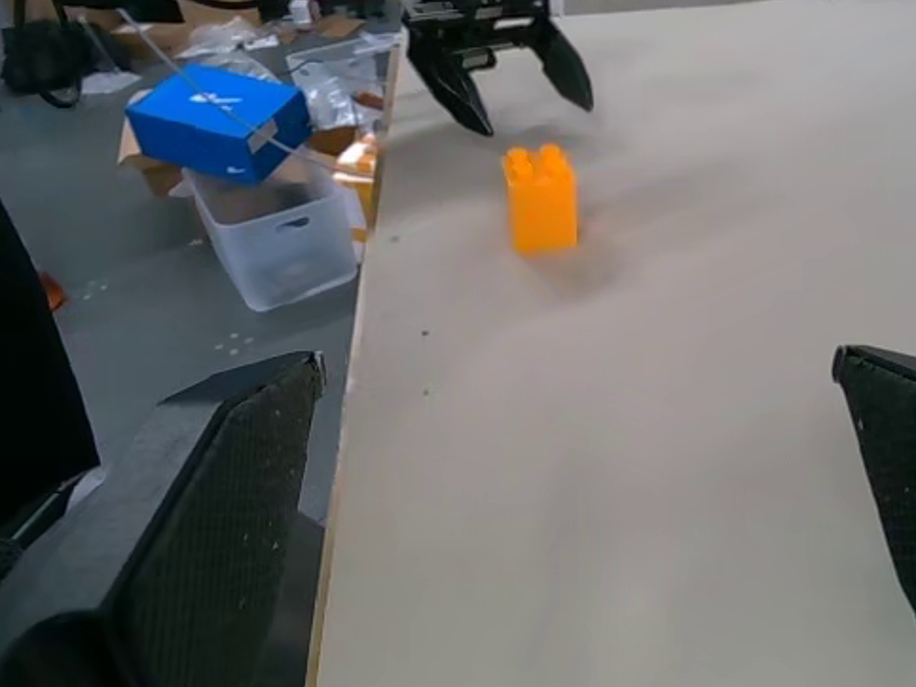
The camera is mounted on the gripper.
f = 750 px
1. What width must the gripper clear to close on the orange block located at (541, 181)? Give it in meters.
0.030
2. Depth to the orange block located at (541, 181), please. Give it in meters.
0.334
